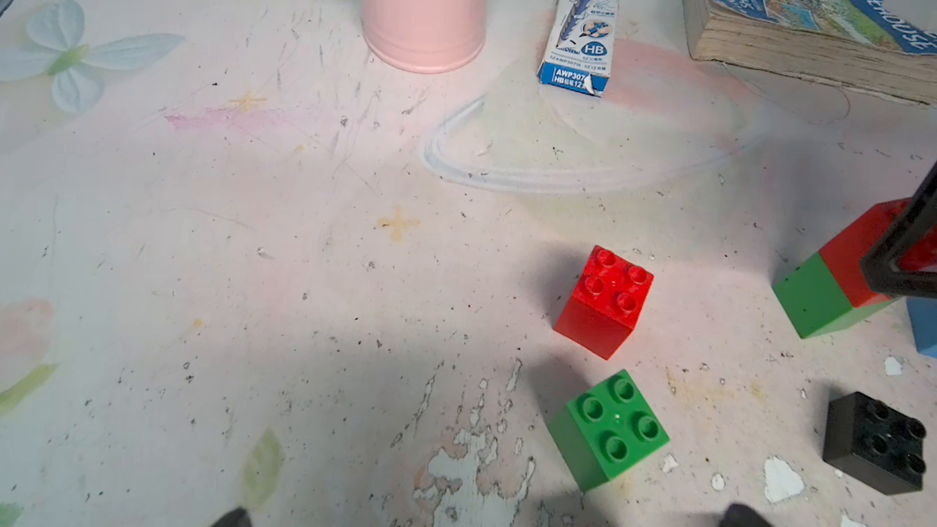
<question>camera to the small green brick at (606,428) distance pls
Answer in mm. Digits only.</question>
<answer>192</answer>
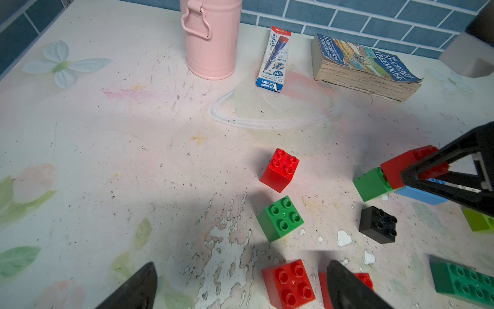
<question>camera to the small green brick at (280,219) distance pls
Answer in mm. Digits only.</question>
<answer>180</answer>
